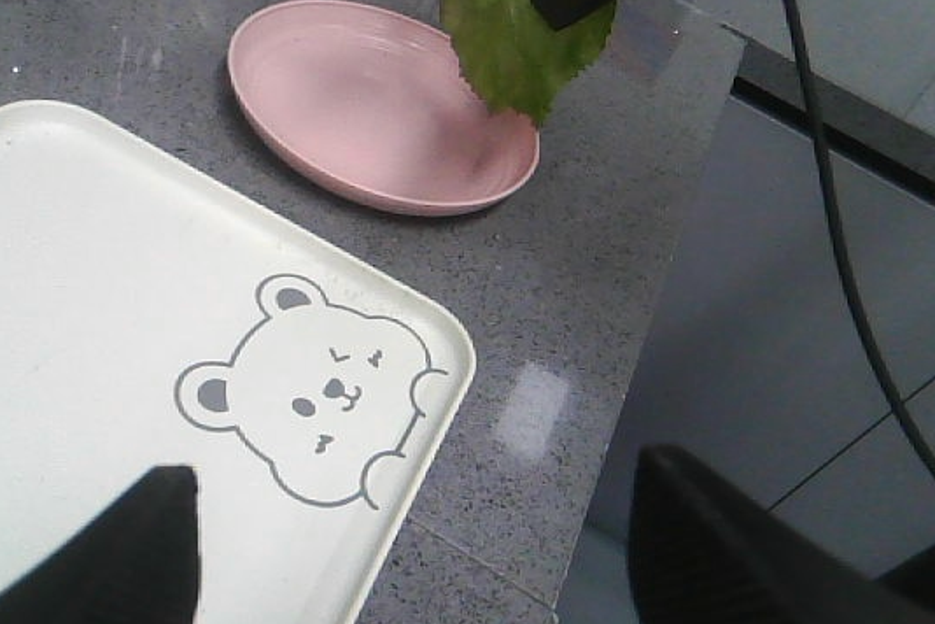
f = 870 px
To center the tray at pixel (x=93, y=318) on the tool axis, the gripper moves 131 millimetres to the left and 75 millimetres down.
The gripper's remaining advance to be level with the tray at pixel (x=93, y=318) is 246 millimetres.
